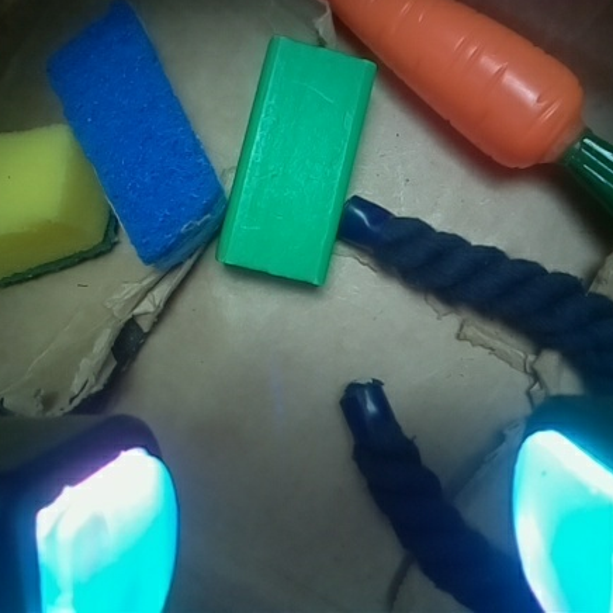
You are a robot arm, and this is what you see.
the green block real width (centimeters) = 2.9
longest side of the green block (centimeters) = 6.2
